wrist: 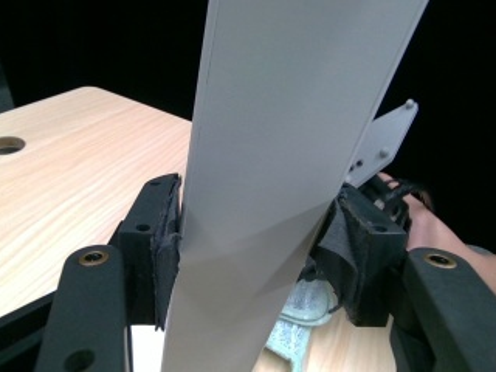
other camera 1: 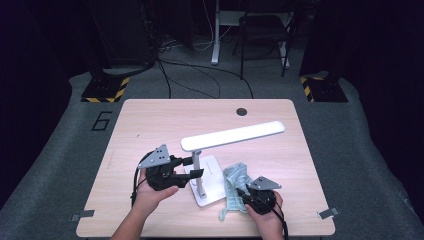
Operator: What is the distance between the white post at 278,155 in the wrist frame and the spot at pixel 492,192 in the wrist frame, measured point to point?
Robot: roughly 49.1 in
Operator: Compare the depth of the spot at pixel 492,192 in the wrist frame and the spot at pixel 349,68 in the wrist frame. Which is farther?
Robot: the spot at pixel 492,192 in the wrist frame
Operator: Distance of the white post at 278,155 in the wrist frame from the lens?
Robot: roughly 3.3 in
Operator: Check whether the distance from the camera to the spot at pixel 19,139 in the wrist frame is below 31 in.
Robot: yes
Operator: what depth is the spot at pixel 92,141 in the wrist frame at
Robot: roughly 18.8 in
